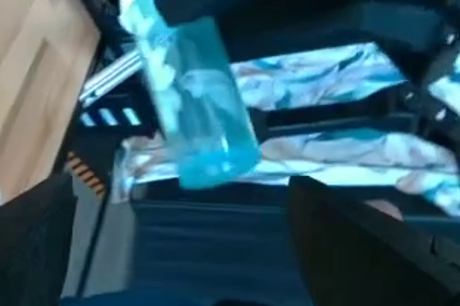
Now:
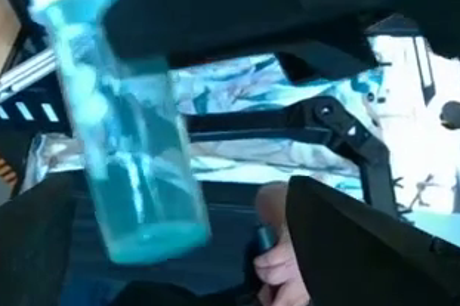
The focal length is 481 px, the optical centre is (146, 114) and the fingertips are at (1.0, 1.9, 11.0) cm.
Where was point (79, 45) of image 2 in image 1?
[156, 37]
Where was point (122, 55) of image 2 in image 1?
[178, 22]
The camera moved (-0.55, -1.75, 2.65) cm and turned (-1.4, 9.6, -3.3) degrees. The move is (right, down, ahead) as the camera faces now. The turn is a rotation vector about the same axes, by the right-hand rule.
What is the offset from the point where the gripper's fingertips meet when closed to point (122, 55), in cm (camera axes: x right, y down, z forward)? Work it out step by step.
Match in image 1: (178, 22)
Lens distortion: small
With the camera's turn undone = (178, 22) rotated by (1.4, -9.6, 3.3) degrees = (103, 9)
Disparity in y = 9 − 55 = -46 px
Pixels from centre = 9 − 114 = -105 px
Depth = (focal length × move down − pixels from centre × move ahead) / disparity = (481 × (-1.75) − (-105) × 2.65) / (-46) = (-841.75 − (-278.25)) / (-46) = -563.5 / (-46) = 12.2 cm
Right of the camera = (x − centre x) × depth / focal length = (122 − 146) × 12.2 / 481 = -0.6 cm
Down from the camera = (y − centre y) × depth / focal length = (55 − 114) × 12.2 / 481 = -1.5 cm
From the fingertips = (right, down, depth) − fingertips = (-0.6, -1.5, 12.2) − (1.0, 1.9, 11.0) = (-1.6, -3.4, 1.2) cm
Is that point where the fingertips would close? no
